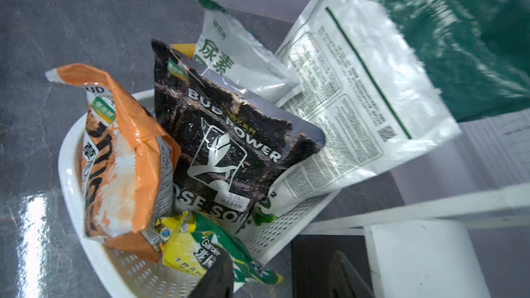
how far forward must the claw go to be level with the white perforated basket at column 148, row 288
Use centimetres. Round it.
6 cm

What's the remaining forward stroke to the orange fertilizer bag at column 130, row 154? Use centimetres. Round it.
7 cm

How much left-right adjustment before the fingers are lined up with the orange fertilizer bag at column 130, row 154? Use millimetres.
left 116 mm

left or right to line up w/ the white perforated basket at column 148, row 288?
left

